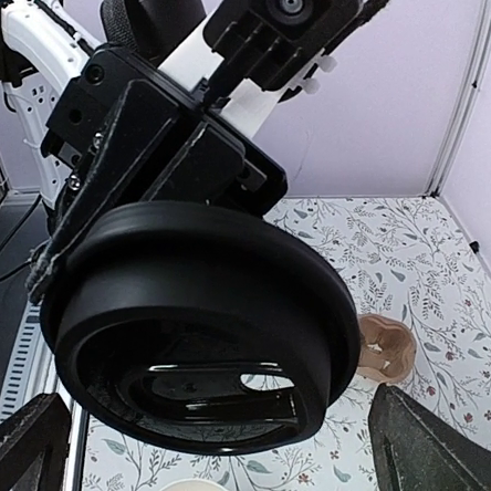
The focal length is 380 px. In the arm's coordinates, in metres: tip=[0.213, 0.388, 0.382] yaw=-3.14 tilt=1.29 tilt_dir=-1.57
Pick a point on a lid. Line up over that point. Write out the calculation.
Lid: at (199, 324)
Where the gripper would land: (216, 416)
Offset right in the picture ≈ -0.004 m
Offset up in the picture ≈ 0.006 m
Picture right, in the arm's axes = (cos(yaw), sin(yaw)) = (cos(-3.14), sin(-3.14)) = (-1.000, -0.002)
Picture up, in the arm's axes = (-sin(yaw), cos(yaw)) = (0.002, -1.000)
Move = offset right × picture right + offset up × picture up = -0.004 × (-1.000, -0.002) + 0.006 × (0.002, -1.000) = (0.004, -0.006) m
New position = tip + move = (0.213, 0.388) + (0.004, -0.006) = (0.217, 0.382) m
Distance to move = √(0.004² + (-0.006)²) = 0.007 m
Lined up before moving (within 0.02 m)? 0.007 < 0.02, so yes
